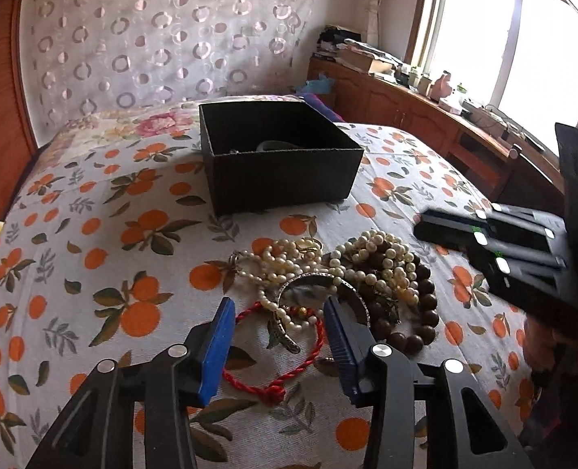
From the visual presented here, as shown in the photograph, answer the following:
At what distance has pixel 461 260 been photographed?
0.210 metres

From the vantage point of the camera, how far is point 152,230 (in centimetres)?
17.8

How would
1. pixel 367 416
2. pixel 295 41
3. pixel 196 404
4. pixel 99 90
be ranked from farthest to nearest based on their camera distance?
pixel 295 41
pixel 99 90
pixel 367 416
pixel 196 404

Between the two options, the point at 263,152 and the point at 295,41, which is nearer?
the point at 263,152

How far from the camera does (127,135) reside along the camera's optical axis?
839 millimetres

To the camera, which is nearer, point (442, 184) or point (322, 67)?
point (442, 184)

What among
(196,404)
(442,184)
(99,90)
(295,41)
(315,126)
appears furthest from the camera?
(295,41)

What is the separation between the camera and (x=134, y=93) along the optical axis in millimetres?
1449

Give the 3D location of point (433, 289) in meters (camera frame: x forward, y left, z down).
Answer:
(0.167, -0.112, 0.042)

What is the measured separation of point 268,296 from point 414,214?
7.32 inches

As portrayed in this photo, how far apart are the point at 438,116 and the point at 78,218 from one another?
1.527 metres

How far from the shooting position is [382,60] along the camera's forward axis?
4.468ft

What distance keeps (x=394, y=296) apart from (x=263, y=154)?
0.436 ft

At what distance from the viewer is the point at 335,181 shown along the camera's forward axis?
0.215 meters

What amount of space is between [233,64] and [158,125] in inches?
46.78

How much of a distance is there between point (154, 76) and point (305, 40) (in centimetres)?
130.7

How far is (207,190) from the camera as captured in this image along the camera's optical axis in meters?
0.221

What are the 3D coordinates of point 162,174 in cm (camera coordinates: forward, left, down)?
(23.1, 13.1, -6.3)

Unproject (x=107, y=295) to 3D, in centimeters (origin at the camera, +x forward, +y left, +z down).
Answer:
(13.3, 12.3, 4.1)

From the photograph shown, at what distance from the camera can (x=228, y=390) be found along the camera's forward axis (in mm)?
112

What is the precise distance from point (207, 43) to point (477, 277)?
7.024ft

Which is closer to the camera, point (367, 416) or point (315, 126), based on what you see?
point (367, 416)

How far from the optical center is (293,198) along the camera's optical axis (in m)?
0.214
